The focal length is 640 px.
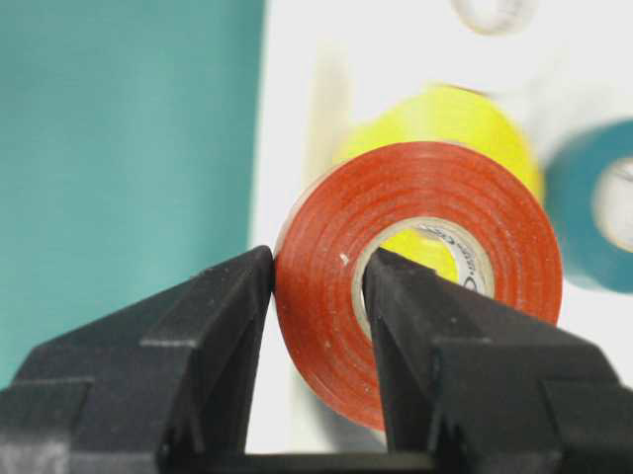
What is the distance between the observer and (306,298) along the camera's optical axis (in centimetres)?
14.8

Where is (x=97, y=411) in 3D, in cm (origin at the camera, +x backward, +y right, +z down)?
(-7.9, -2.6, 2.0)

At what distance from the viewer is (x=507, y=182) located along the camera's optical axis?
15.3 centimetres

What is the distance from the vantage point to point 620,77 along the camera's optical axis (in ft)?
0.89

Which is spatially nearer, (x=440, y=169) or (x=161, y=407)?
(x=161, y=407)

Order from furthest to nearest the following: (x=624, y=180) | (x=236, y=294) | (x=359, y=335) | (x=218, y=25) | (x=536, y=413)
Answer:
(x=624, y=180)
(x=218, y=25)
(x=359, y=335)
(x=236, y=294)
(x=536, y=413)

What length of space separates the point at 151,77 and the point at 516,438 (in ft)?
0.62

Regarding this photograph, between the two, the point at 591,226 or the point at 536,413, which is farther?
the point at 591,226

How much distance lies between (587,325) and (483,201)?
14.1 cm

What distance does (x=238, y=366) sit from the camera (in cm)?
12.9

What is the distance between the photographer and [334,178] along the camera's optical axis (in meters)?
0.15

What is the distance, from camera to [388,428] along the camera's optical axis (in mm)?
127

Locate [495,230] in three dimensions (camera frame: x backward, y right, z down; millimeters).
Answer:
(-154, 44, -4)

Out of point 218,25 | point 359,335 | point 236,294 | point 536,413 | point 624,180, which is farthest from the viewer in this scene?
point 624,180

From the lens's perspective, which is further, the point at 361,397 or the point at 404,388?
the point at 361,397

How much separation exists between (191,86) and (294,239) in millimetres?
107

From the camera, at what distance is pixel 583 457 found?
7.5cm

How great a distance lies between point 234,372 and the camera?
127mm

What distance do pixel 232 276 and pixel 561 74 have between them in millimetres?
197

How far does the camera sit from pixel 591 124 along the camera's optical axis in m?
0.27

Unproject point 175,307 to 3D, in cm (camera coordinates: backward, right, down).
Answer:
(-10.8, -2.3, 1.0)

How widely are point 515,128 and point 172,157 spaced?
12.3cm
